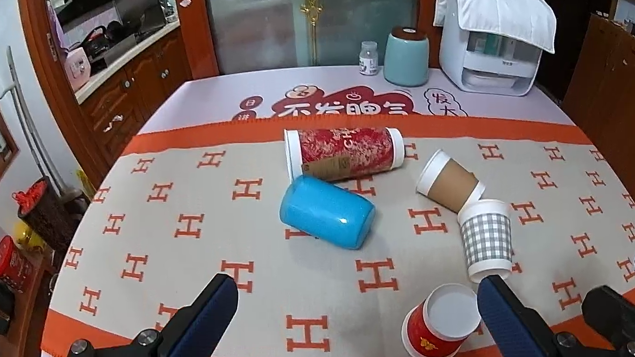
Sweeping your eyes right to left across the picture, which one do you see second, the tall red patterned cup at column 331, row 155 or the small red paper cup at column 434, row 331?
A) the tall red patterned cup
B) the small red paper cup
=> A
Is the list [the blue tumbler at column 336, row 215, the small red paper cup at column 434, row 331] already sorted by image x from largest to smallest, with x growing rightward?
A) yes
B) no
=> B
Suppose a depth sensor read the small red paper cup at column 434, row 331 as exactly as far away as the blue tumbler, and the reading for the blue tumbler was accurate. Was the reading for the small red paper cup at column 434, row 331 too low or too high?
A) too low
B) too high
=> B
